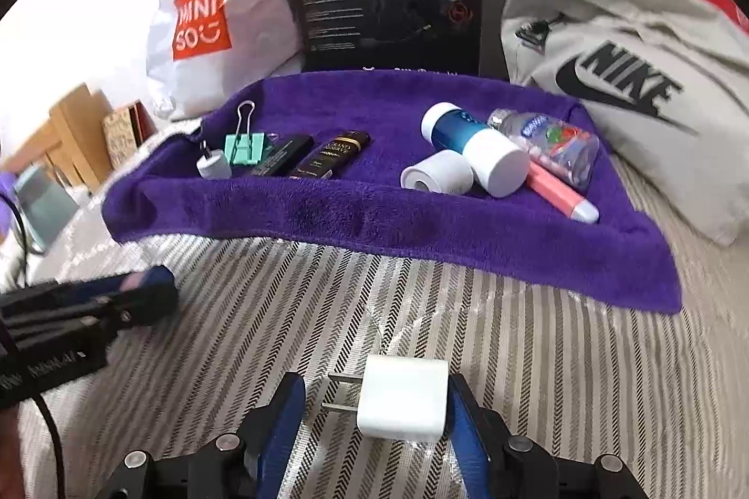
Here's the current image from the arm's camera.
Question: Compared with the white labelled roll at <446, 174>, is the purple towel at <618, 261> down or up in the picture?
Answer: Down

Question: To get the white labelled roll over to the purple towel at <618, 261>, would it have to go right or left in the image?
Answer: Right

Question: Left or right: which way does the purple towel at <618, 261> travel to reach the small white cube-shaped wall charger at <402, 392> in this shot?
Answer: Left

Question: To reach the small white cube-shaped wall charger, which is stationary, would the white labelled roll move closer to the camera or farther from the camera?
Answer: Closer

Question: Which way in the image, up or down, should the robot move the white labelled roll to put it at the small white cube-shaped wall charger?
Answer: Down

Question: Quick check: is the small white cube-shaped wall charger less than 6 centimetres wide? Return a boolean.
Answer: True

